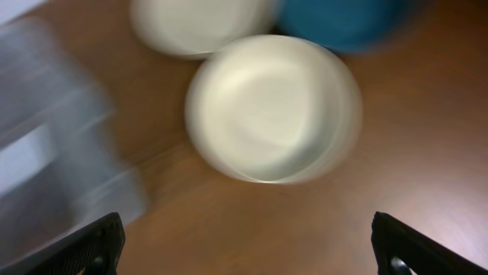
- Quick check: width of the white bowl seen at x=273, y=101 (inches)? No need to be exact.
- Best guess: 10 inches.
